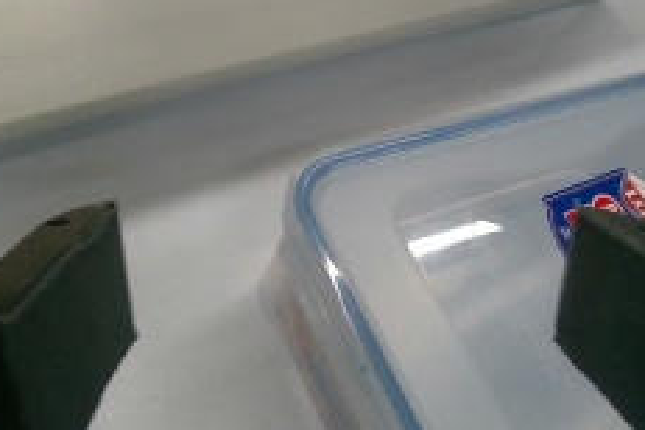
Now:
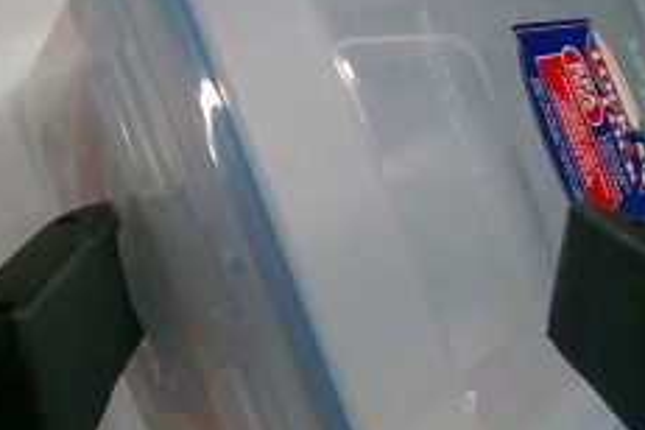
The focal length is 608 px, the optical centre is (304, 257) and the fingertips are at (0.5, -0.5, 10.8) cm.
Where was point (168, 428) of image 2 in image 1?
out of view
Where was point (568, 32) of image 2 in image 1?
[599, 184]
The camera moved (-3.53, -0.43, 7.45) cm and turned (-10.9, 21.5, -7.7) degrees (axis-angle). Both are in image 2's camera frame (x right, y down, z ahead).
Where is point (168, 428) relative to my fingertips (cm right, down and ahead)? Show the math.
Match in image 1: out of view, so can't triangulate
Estimated depth ≈ 11.9 cm
Right of the camera = (x - centre x) × depth / focal length = (168 - 304) × 11.9 / 608 = -2.7 cm
Down from the camera = (y - centre y) × depth / focal length = (428 - 257) × 11.9 / 608 = 3.3 cm
From the fingertips = (right, down, depth) - fingertips = (-2.7, 3.3, 11.9) - (0.5, -0.5, 10.8) = (-3.2, 3.8, 1.1) cm
Between the fingers? no
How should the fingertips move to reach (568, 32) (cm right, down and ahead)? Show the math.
Match in image 1: (599, 184)
Lens distortion: small
Without the rotation = (599, 184) rotated by (10.9, -21.5, 7.7) degrees = (370, 99)
Shift in x = 370 - 568 = -198 px
Pixels from centre = 370 - 304 = 66 px
Depth = (focal length × move right - pixels from centre × move ahead) / shift = (608 × (-3.53) - 66 × 7.45) / (-198) = (-2146.24 - 491.7) / (-198) = -2637.94 / (-198) = 13.3 cm
Right of the camera = (x - centre x) × depth / focal length = (568 - 304) × 13.3 / 608 = 5.8 cm
Down from the camera = (y - centre y) × depth / focal length = (32 - 257) × 13.3 / 608 = -4.9 cm
From the fingertips = (right, down, depth) - fingertips = (5.8, -4.9, 13.3) - (0.5, -0.5, 10.8) = (5.3, -4.4, 2.5) cm
Between the fingers? no
